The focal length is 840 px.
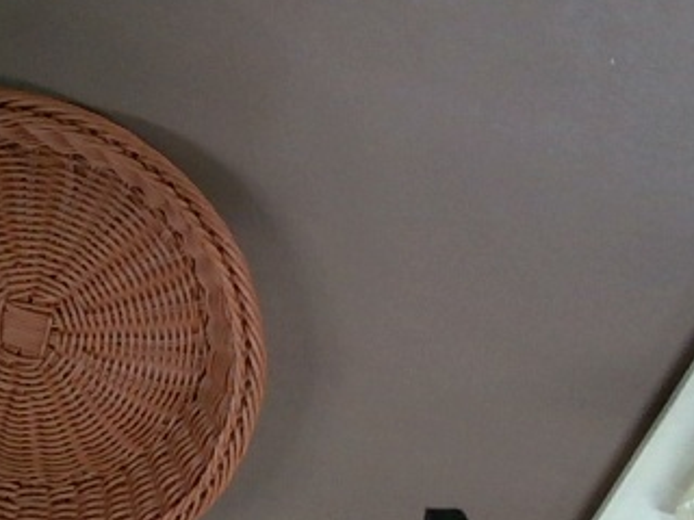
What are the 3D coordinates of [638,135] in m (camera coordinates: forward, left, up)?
(0.485, -0.166, 0.072)

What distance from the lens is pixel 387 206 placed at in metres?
0.497

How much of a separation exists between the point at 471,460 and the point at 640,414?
108 mm

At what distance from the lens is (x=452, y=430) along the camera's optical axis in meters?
0.543

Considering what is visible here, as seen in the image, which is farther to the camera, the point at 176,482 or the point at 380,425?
the point at 380,425

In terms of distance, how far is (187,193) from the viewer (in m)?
0.437

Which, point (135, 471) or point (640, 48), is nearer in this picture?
point (640, 48)

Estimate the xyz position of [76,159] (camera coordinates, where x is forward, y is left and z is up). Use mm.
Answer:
(469, 154, 58)

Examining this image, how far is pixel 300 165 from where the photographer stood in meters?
0.488

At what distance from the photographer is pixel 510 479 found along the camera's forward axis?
0.554 meters

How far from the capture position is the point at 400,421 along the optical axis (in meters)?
0.541

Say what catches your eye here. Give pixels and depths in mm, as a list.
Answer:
- basket [3,330]: 502 mm

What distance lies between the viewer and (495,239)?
0.504 meters

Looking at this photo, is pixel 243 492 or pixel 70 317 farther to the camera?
pixel 243 492

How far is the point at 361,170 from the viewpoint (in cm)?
48.9

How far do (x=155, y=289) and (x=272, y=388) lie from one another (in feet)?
0.324

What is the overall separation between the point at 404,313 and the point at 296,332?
0.220 feet

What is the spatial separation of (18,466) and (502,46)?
391 millimetres
